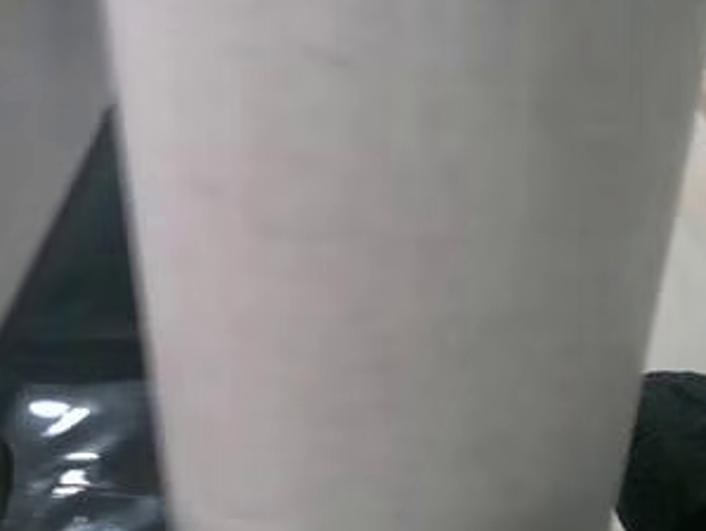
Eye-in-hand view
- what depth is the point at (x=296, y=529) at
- 2.7 in
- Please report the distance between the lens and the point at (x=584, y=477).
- 2.9 in
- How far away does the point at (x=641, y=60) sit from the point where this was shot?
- 2.3 in
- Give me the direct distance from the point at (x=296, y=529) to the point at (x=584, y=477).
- 0.9 in
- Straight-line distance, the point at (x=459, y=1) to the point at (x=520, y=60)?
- 0.2 in
